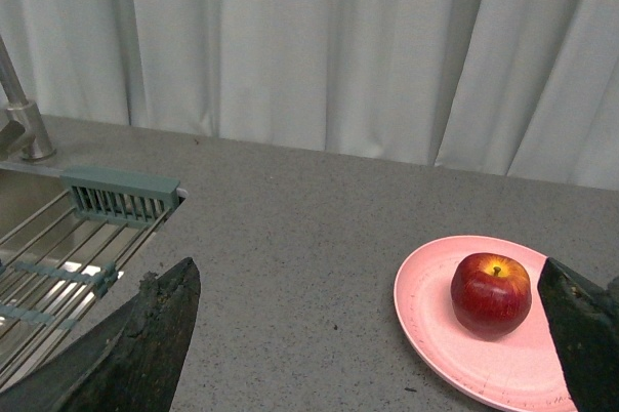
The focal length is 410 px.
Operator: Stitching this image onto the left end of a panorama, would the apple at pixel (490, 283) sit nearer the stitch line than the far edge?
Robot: yes
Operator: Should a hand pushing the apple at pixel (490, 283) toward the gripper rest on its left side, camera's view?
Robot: no
